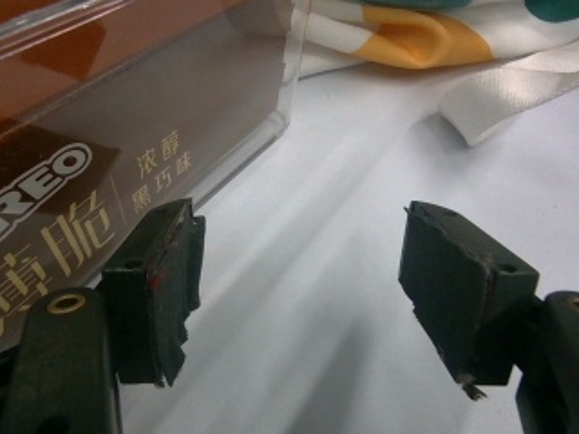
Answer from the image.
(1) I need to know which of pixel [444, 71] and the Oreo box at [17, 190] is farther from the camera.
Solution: pixel [444, 71]
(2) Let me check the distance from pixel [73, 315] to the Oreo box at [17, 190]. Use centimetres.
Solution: approx. 3.2 centimetres
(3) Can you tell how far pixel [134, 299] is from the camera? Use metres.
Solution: approx. 0.063 metres
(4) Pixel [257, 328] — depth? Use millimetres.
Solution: approx. 113 millimetres
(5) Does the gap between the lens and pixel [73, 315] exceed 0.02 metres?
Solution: yes
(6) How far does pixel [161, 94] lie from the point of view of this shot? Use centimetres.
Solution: approx. 9.6 centimetres
